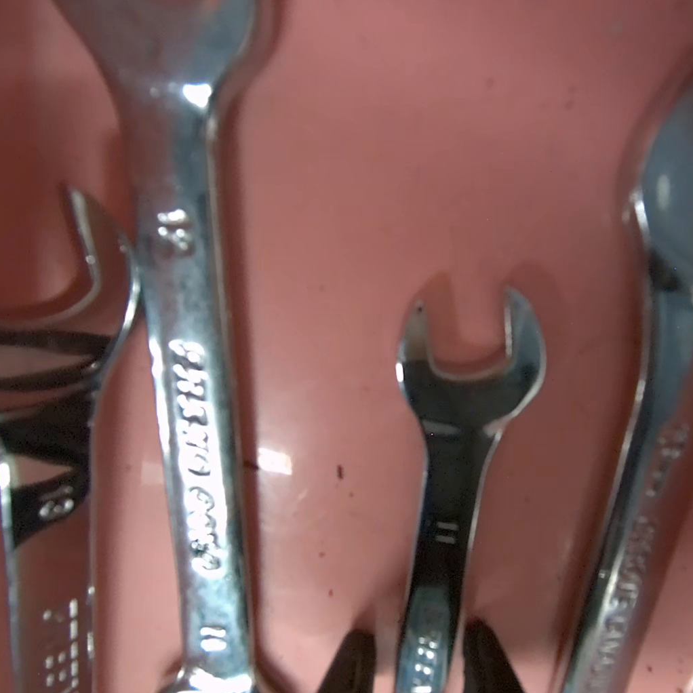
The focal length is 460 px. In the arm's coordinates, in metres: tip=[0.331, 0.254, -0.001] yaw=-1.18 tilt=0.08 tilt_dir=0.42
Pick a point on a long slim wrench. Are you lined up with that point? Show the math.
Long slim wrench: pixel (466, 410)
Where the gripper would land: (407, 654)
Error right in the picture ≈ 0.009 m
Error up in the picture ≈ 0.053 m
Picture right, in the arm's axes = (cos(yaw), sin(yaw)) = (cos(-1.18), sin(-1.18)) = (0.381, -0.925)
Picture up, in the arm's axes = (-sin(yaw), cos(yaw)) = (0.925, 0.381)
Move = error right × picture right + error up × picture up = 0.009 × (0.381, -0.925) + 0.053 × (0.925, 0.381) = (0.052, 0.012) m
Goal = tip + move = (0.331, 0.254) + (0.052, 0.012) = (0.383, 0.266) m
Length of the move = √(0.052² + 0.012²) = 0.053 m
Lined up (within 0.02 m)? 0.053 ≥ 0.02, so no
